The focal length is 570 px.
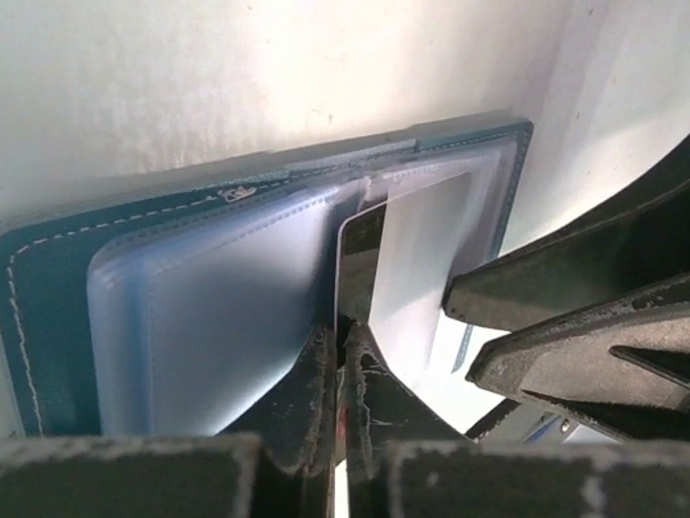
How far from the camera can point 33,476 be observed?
0.032 meters

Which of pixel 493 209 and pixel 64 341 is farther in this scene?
pixel 493 209

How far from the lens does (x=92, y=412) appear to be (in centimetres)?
9.9

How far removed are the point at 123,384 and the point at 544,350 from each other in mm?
101

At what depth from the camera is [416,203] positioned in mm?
145

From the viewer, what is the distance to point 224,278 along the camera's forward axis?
10.4cm

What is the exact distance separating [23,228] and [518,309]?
0.469 feet

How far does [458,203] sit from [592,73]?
8.8 cm

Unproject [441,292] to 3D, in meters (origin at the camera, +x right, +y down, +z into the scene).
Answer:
(0.031, 0.011, 0.179)

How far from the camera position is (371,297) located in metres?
0.147

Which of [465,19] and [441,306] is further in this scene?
[441,306]

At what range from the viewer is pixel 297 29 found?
0.106 meters

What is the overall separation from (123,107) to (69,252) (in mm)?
24

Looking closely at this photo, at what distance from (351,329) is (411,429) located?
0.057m

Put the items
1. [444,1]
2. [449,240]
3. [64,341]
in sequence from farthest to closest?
[449,240] → [444,1] → [64,341]

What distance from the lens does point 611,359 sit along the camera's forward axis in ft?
0.486

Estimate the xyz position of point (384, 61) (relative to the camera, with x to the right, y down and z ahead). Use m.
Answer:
(0.009, -0.043, 0.126)

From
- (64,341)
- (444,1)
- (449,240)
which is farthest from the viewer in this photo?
(449,240)

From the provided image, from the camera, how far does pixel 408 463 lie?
3.3 cm

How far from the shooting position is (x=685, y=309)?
138 mm

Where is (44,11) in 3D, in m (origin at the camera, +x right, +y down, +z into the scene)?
(-0.040, -0.033, 0.076)

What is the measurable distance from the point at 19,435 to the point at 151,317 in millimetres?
32
